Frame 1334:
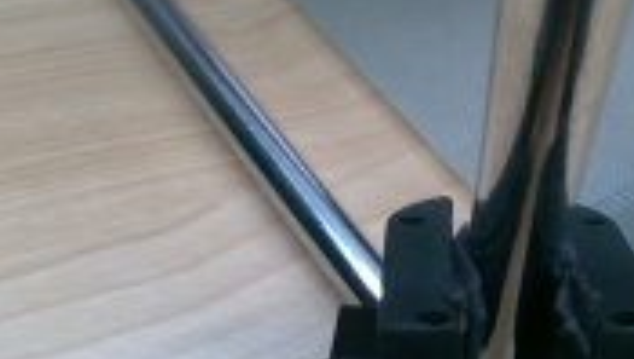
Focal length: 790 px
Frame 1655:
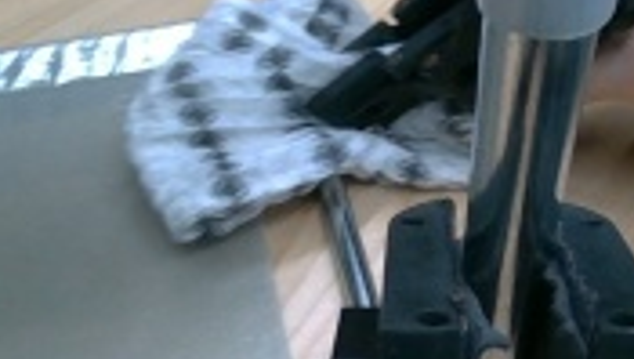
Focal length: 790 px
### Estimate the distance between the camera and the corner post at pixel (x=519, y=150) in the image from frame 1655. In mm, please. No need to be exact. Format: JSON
{"result_mm": 80}

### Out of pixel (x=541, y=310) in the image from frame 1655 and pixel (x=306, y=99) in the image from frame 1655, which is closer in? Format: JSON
{"result": "pixel (x=541, y=310) in the image from frame 1655"}

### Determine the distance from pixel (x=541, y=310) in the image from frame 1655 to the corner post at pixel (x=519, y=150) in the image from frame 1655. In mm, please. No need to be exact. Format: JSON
{"result_mm": 21}

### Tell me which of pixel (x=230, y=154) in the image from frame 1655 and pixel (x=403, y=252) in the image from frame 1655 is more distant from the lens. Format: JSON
{"result": "pixel (x=230, y=154) in the image from frame 1655"}

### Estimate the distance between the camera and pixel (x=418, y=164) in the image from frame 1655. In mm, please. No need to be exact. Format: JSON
{"result_mm": 280}

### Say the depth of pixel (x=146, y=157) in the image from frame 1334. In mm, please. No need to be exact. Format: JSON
{"result_mm": 164}

